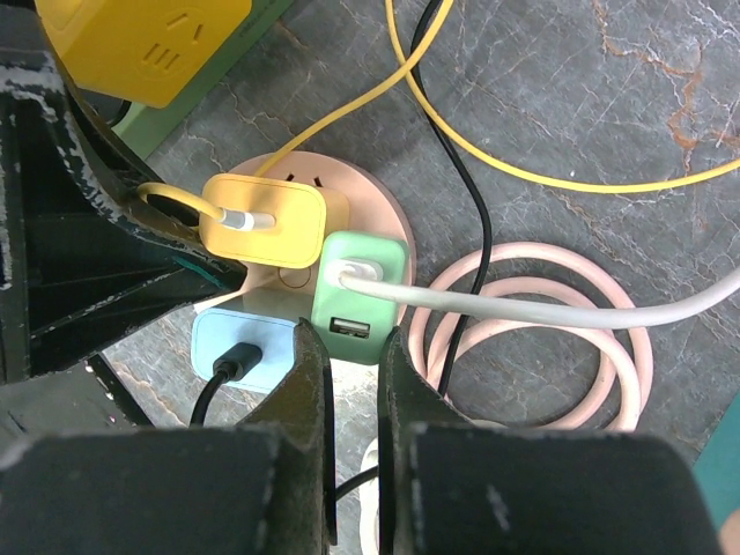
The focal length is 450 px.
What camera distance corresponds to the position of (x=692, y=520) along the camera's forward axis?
0.030 m

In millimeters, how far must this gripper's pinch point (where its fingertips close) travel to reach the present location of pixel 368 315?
18

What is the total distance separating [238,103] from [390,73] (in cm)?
7.2

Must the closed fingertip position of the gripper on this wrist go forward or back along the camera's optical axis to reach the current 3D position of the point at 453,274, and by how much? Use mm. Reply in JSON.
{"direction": "forward", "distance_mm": 56}

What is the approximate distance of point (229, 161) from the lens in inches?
8.56

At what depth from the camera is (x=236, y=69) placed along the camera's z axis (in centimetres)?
20.9

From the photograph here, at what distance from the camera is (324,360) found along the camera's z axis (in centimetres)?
11.6

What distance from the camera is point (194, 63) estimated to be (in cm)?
17.3

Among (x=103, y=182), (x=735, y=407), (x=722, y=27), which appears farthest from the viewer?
(x=735, y=407)

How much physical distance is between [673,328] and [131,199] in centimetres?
22.1

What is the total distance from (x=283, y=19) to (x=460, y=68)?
3.24 inches

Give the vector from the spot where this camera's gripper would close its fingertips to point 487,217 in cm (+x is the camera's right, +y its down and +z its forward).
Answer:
(5.5, -4.8, 5.1)

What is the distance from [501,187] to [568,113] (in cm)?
4.1

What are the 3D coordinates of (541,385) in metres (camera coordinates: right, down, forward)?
(0.083, 0.051, 0.216)

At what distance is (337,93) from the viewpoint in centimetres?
20.4

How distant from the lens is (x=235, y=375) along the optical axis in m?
0.141

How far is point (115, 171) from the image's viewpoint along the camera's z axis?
0.133 meters

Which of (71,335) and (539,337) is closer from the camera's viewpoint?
(71,335)

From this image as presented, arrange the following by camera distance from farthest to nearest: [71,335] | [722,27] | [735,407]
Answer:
[735,407] → [722,27] → [71,335]

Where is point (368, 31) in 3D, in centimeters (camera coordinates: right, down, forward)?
(0.0, -10.8, 19.7)

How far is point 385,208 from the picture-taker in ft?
0.596

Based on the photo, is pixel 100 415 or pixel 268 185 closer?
pixel 268 185

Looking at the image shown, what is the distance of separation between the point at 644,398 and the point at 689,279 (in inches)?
2.22

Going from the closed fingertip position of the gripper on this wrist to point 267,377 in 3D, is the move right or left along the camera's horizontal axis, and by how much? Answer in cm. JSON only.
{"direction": "left", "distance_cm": 3.2}

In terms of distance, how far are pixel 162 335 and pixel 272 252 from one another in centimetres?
12.9

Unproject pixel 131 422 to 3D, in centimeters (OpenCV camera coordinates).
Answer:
(-13.4, 8.2, 25.5)

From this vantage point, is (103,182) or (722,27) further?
(722,27)
